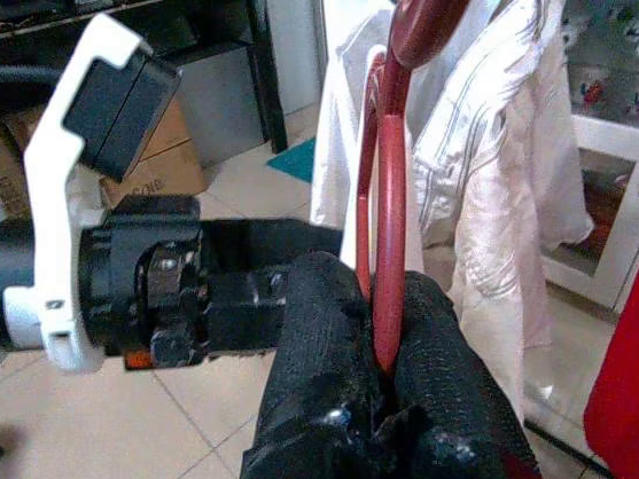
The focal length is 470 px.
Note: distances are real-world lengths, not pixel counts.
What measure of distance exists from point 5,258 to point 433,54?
0.141 meters

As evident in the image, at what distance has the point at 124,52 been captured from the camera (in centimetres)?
13.4

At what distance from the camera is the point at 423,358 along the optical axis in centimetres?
6.5

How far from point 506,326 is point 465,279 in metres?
0.063

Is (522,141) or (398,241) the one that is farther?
(522,141)

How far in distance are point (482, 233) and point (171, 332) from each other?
0.382 m

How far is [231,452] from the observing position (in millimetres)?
902

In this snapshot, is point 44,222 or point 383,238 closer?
point 383,238

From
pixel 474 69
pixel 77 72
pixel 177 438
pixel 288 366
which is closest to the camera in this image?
pixel 288 366

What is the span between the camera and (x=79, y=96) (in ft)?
0.441

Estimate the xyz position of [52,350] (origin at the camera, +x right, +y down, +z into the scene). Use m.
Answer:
(-0.083, 0.034, 0.145)

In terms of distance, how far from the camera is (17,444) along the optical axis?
37.57 inches

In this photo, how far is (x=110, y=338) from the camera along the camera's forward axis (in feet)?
0.485

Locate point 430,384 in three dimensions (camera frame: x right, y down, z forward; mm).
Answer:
(15, 19, 61)

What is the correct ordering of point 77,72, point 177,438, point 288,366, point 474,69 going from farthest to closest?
1. point 177,438
2. point 474,69
3. point 77,72
4. point 288,366

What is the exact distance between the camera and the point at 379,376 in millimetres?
66

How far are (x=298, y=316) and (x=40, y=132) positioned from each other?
107 millimetres

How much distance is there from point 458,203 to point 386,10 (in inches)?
8.47

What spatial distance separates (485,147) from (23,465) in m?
1.032

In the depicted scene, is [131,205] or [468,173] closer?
[131,205]

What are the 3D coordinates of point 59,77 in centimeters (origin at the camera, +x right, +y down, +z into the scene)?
(-7.9, -4.9, 14.2)

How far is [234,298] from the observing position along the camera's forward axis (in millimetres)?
151

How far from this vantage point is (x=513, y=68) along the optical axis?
0.399m
